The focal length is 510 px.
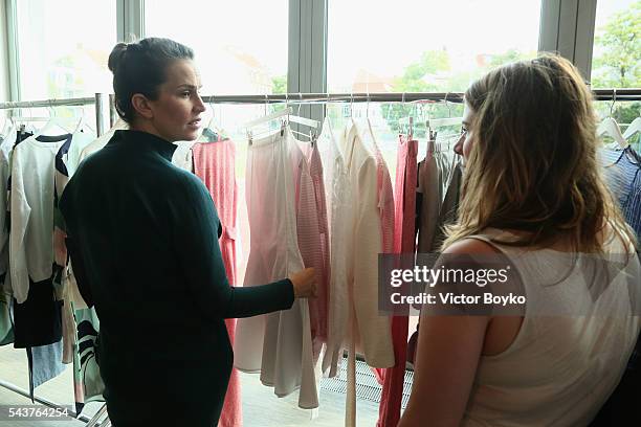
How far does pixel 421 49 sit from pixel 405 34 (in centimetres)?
12

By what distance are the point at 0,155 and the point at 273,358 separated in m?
1.44

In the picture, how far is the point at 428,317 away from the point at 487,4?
195 centimetres

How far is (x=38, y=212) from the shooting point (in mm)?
2031

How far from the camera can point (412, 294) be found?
1.41 meters

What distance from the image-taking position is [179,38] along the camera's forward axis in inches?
120

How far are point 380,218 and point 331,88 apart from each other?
1.40 meters

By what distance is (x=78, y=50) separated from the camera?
137 inches

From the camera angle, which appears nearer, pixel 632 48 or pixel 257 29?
pixel 632 48

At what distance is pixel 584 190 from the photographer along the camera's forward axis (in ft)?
2.53

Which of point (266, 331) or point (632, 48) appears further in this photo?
point (632, 48)

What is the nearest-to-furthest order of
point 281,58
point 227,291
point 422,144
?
1. point 227,291
2. point 422,144
3. point 281,58

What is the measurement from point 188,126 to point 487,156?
0.80m

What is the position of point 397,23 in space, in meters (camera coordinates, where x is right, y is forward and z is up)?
(0.38, 2.49, 0.93)

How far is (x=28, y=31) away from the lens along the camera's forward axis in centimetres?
370

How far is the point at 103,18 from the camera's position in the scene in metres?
3.36

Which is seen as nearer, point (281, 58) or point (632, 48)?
point (632, 48)

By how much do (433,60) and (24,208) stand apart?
6.13ft

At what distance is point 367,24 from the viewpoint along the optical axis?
100 inches

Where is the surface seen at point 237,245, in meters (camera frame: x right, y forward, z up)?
(-0.28, 1.74, -0.11)

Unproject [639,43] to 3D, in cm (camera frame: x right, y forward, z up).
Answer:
(127, 203, 68)

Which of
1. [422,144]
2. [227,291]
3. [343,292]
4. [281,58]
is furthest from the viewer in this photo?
[281,58]

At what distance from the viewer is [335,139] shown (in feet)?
4.81
